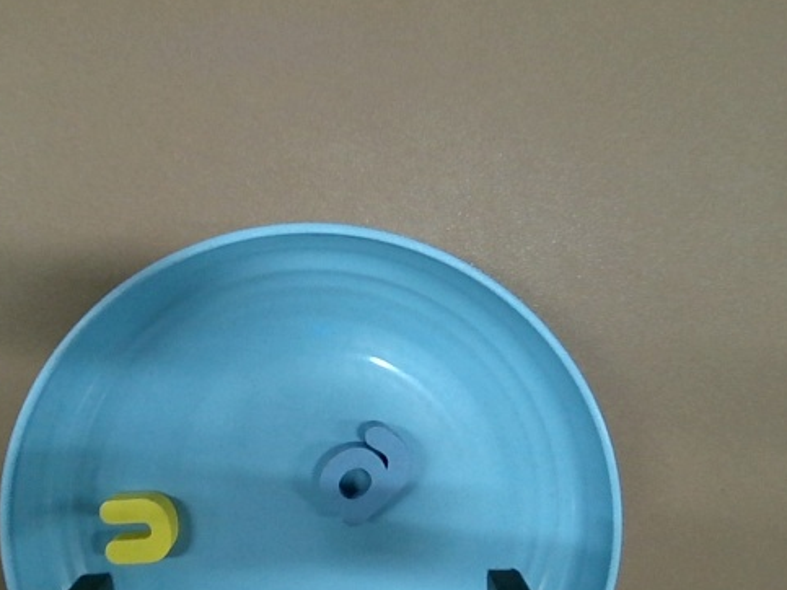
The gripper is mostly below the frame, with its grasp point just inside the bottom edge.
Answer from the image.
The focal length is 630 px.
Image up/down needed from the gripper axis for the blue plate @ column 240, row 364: up
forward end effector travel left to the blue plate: 53 millimeters
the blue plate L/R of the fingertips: left
